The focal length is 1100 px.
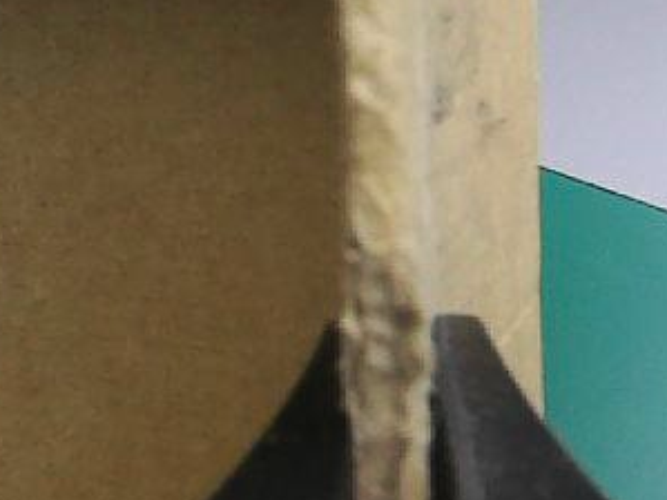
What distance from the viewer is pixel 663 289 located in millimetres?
614

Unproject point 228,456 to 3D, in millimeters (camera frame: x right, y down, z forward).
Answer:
(-21, 41, 232)

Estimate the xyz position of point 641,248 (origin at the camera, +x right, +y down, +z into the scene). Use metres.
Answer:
(0.177, 0.000, 0.631)

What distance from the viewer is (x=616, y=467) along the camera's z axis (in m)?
0.56

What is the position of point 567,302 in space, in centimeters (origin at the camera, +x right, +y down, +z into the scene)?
(13.1, 2.9, 62.0)

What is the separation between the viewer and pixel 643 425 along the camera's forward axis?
57.1 centimetres

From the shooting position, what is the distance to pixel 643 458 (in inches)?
22.09

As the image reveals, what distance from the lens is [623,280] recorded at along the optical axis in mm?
622

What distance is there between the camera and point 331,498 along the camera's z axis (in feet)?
0.28

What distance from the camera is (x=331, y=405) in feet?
0.33

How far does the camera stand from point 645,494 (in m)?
0.55

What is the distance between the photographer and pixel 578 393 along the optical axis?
1.927 feet
